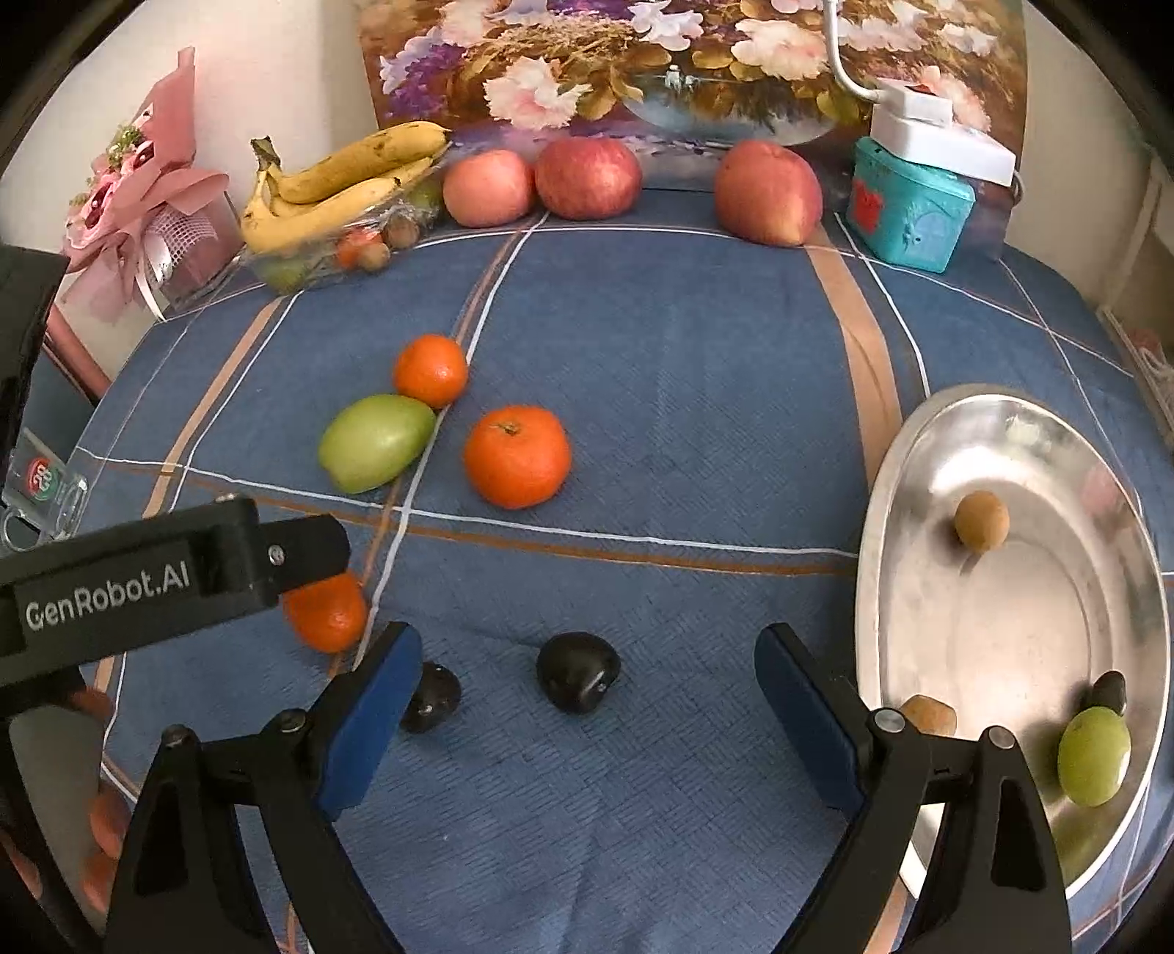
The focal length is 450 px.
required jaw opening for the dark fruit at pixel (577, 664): 2.3 cm
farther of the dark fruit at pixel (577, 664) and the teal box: The teal box
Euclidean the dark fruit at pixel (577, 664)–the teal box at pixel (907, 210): 33.4 cm
